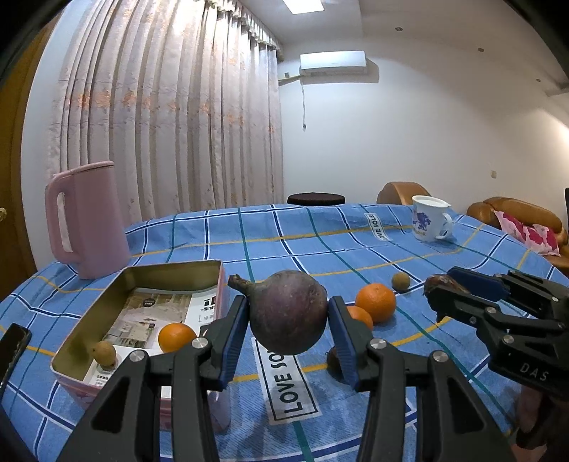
is the purple fruit located at (x=288, y=312) thinner than 64 mm across
Return JSON.
Answer:
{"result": true}
Can you tell how far the purple fruit located at (x=288, y=312) is from the camera (millimetres)? Return JSON.
Answer:
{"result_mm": 103}
